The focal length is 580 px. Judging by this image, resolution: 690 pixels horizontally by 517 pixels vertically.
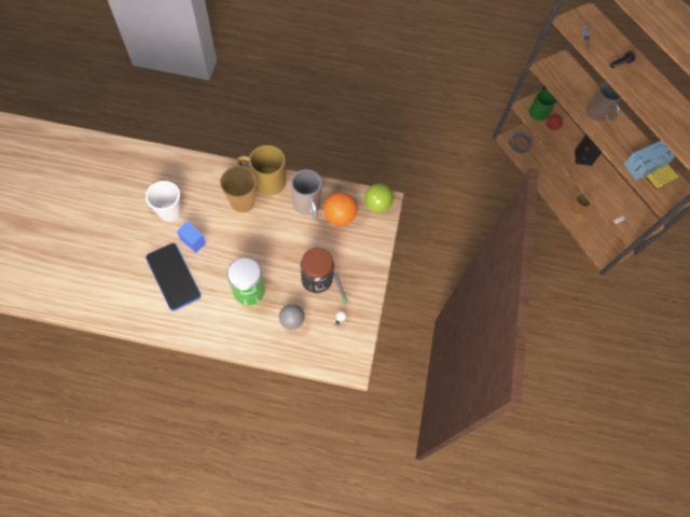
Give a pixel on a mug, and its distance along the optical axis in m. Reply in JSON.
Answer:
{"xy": [306, 186], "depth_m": 1.432}

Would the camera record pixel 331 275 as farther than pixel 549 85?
No

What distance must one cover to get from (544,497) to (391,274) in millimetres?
969

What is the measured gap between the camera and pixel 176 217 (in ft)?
4.56

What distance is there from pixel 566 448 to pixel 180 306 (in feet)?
4.98

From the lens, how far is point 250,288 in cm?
122.8

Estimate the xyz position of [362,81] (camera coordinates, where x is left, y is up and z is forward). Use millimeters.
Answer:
(-83, 831, 2737)

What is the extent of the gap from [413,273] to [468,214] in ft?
1.21

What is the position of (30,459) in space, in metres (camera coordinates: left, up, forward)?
(1.067, -0.683, 1.984)

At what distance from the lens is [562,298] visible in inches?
91.89

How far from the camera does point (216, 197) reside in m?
1.43

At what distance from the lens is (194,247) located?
134.2 cm

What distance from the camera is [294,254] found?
1380 millimetres

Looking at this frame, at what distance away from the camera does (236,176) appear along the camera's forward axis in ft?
4.54

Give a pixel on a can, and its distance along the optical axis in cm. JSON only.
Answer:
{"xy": [246, 281], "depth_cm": 122.8}

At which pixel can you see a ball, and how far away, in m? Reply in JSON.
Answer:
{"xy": [291, 317], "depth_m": 1.259}

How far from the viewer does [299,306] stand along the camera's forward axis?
1.29m

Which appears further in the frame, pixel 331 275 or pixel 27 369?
pixel 27 369

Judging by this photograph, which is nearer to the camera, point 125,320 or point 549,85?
point 125,320

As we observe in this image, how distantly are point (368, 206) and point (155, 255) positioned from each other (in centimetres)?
51.1
